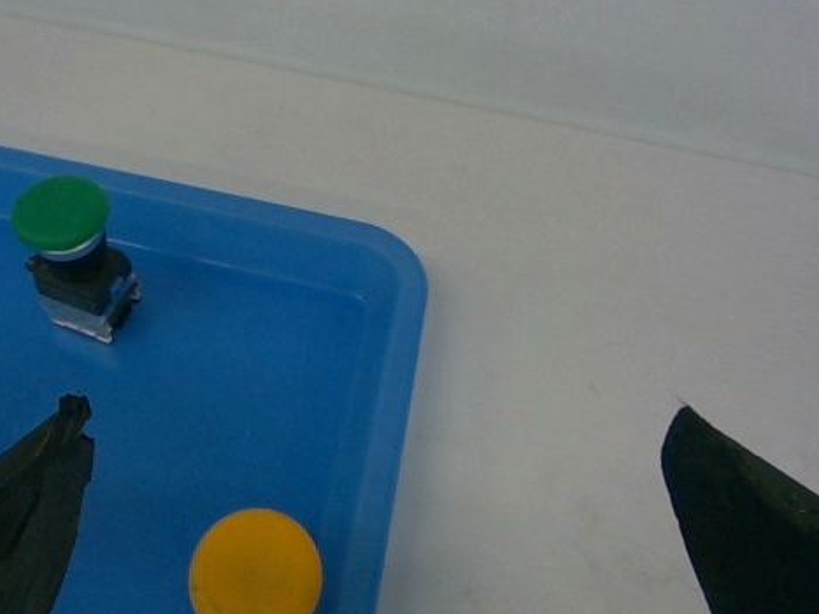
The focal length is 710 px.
Robot: what's my move to the yellow button near (253, 576) in my own frame, on all axes? [metres] Just the number. Use signs: + is right and up and forward. -0.027, -0.104, 0.056
Estimate how far from the lens the green button near (62, 213) is. [metres] Just the number. 0.276
Is the green button near (62, 213) located on the left relative to the gripper in this image? Write 1 for yes and 0 for no. 1
